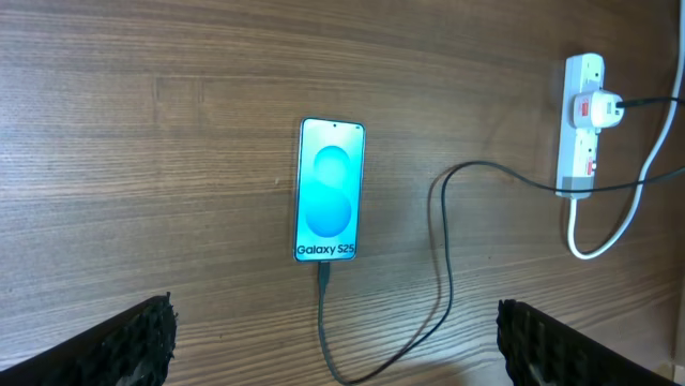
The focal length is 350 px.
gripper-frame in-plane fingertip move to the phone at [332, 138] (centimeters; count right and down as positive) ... [-1.1, 3.3]
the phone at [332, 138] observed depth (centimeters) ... 35.5
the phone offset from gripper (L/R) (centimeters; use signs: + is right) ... -1.1
